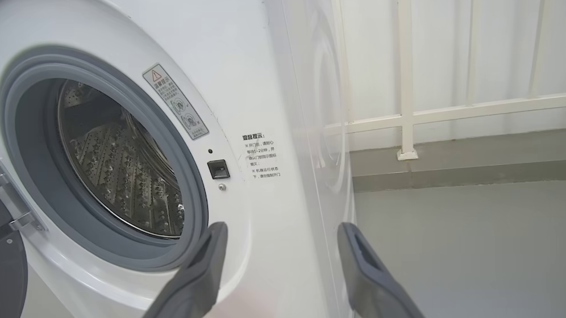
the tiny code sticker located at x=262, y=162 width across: 1.2 inches
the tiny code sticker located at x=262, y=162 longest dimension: 1.7 inches
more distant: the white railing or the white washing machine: the white railing
